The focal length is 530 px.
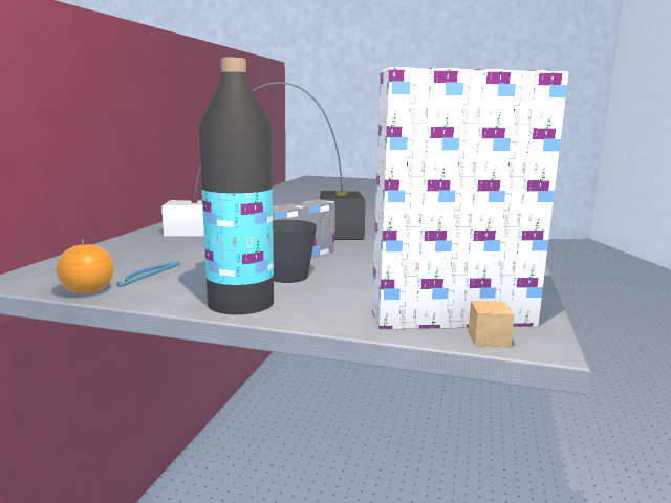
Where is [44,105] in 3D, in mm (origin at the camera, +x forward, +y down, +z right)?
(984, -273, -542)

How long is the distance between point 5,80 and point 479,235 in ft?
2.73

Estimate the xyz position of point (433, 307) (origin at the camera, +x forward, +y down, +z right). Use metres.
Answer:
(0.629, 0.067, 0.117)

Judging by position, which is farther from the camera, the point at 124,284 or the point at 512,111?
the point at 124,284

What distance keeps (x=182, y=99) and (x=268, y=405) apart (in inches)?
41.34

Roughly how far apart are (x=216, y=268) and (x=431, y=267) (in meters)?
0.27

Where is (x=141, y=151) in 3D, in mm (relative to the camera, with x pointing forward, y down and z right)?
(1273, -241, -469)

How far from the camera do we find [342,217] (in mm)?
1067

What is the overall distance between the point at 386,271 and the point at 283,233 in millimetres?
210

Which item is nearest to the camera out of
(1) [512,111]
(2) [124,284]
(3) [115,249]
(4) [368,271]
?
(1) [512,111]

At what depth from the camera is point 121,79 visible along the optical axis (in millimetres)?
1183

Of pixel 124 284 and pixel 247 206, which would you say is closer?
pixel 247 206

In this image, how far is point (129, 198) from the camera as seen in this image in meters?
1.25

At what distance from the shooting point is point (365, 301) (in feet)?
2.38

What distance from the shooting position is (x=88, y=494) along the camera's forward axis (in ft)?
3.91

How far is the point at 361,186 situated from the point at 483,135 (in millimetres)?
1325

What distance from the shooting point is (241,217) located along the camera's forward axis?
63.9 centimetres

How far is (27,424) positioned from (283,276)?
625 millimetres

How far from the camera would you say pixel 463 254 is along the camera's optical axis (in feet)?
2.02

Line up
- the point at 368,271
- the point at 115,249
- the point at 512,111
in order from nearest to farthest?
the point at 512,111, the point at 368,271, the point at 115,249

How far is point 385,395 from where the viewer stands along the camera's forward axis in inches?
75.43

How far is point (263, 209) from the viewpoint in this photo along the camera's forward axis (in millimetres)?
654

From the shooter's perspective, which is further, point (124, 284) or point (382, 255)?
point (124, 284)
